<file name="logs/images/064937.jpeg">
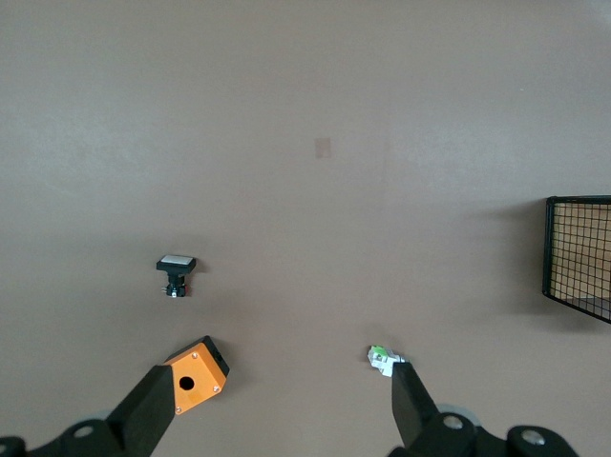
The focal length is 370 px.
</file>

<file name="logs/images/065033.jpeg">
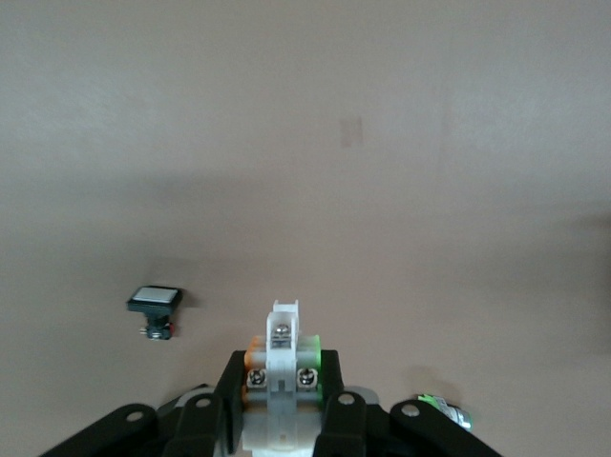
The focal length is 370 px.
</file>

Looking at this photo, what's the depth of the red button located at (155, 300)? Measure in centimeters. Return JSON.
{"answer_cm": 40.0}
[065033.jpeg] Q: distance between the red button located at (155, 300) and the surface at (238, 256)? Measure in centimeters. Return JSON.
{"answer_cm": 10.1}
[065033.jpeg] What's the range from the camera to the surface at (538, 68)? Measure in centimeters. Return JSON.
{"answer_cm": 36.0}
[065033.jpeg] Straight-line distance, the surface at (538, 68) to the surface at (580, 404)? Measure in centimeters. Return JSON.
{"answer_cm": 39.5}
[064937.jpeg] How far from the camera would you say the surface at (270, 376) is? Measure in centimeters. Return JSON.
{"answer_cm": 59.5}
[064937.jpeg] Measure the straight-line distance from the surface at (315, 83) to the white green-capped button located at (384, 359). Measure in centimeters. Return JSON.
{"answer_cm": 42.5}
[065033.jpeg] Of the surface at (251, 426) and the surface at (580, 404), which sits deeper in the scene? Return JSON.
{"answer": "surface at (580, 404)"}
